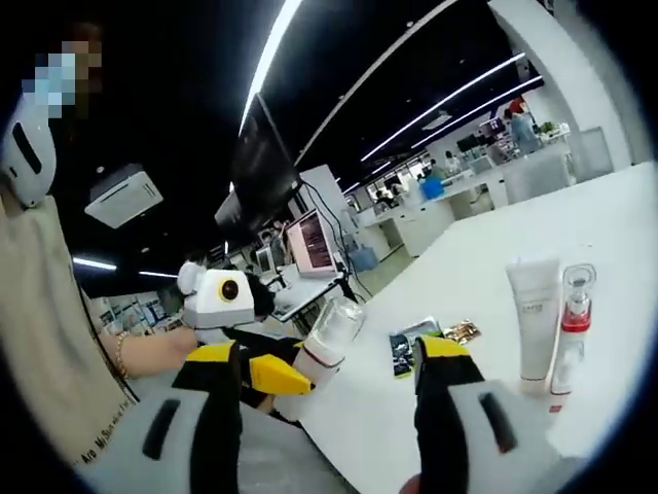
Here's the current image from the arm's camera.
does the camera sit more than 9 in from point (x=357, y=363)
Yes.

Along the viewing direction, how far away is point (x=158, y=193) in inches?
Approximately 83 in.

Give an estimate of the distance between point (x=488, y=361) and point (x=357, y=363). (Unit: inches)
Approximately 11 in.

Does point (x=253, y=354) appear deeper in the image than point (x=271, y=420)?
No.

quick check: point (x=290, y=354) or point (x=488, y=361) closer to cam?
Point (x=290, y=354).

Find the depth of point (x=438, y=86). (Unit: inches)
Approximately 114 in.

Say how far point (x=290, y=354) is from point (x=438, y=86). (Unit: inches)
Approximately 185 in.

Tell me the distance between point (x=253, y=354) and point (x=271, y=420). (Unit: inches)
Approximately 9 in.

